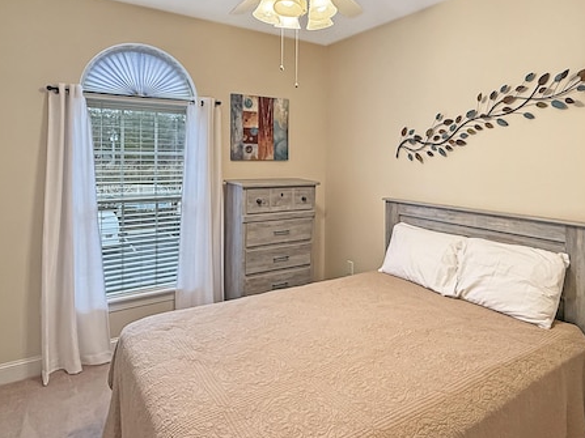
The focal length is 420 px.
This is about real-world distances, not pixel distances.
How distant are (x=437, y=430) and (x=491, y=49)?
2323 mm

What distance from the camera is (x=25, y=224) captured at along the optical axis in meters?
3.01

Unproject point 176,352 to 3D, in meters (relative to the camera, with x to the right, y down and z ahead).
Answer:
(-0.50, 0.57, 1.86)

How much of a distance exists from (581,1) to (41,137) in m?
3.47

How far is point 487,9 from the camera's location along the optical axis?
8.49ft

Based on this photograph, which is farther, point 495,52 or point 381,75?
point 381,75

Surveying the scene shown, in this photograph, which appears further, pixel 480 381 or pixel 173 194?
pixel 173 194

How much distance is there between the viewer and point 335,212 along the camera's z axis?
164 inches

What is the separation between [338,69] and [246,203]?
170cm

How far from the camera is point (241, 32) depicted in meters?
3.63

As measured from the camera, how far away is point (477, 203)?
277cm

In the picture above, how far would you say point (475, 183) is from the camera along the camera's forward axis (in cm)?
277

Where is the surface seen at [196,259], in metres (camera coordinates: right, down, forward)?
(-0.79, 0.33, 3.56)

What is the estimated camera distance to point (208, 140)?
11.4ft

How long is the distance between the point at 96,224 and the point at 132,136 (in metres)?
0.75

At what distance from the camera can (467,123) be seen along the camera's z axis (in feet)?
9.10

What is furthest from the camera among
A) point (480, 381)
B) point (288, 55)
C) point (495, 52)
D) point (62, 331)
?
point (288, 55)

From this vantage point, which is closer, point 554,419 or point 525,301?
point 554,419

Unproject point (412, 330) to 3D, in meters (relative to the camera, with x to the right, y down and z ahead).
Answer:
(0.60, 0.55, 2.04)

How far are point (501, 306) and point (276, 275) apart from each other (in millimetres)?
1811

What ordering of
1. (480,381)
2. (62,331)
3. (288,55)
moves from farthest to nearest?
(288,55), (62,331), (480,381)

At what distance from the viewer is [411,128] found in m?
3.23

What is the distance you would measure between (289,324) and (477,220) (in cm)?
143
